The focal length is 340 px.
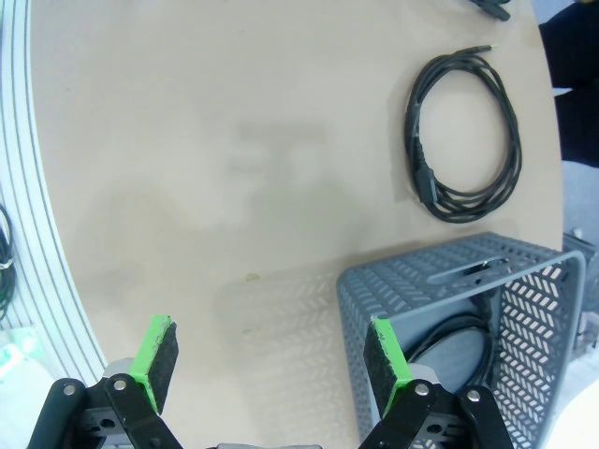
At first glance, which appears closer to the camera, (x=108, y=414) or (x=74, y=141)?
(x=108, y=414)

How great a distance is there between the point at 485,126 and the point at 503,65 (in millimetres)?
73

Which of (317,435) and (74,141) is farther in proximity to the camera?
(317,435)

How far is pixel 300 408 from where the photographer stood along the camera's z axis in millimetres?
361

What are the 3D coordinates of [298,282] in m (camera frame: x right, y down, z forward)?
(0.006, 0.047, 0.333)

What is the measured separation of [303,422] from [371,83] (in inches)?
14.78

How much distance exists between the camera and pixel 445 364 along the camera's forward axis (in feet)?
1.092

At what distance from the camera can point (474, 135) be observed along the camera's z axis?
28.7 cm

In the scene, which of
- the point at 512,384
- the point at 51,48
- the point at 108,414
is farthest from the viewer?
the point at 512,384

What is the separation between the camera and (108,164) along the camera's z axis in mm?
279

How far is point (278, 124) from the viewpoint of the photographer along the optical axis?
307 mm

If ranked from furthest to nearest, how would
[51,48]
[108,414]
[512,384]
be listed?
[512,384], [51,48], [108,414]

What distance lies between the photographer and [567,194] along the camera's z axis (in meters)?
1.036

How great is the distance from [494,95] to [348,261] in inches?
8.80

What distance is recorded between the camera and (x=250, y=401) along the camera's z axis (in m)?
0.365

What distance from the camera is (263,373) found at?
35.6 cm

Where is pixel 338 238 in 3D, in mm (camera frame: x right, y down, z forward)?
(44, 3, 321)

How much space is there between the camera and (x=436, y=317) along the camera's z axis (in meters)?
0.325

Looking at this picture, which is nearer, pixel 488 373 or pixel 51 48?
pixel 51 48

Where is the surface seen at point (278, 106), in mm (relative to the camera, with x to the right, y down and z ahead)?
(-13, -120, 303)

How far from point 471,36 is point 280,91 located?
0.203m

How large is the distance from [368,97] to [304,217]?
0.420 feet

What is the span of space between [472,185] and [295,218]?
0.176m
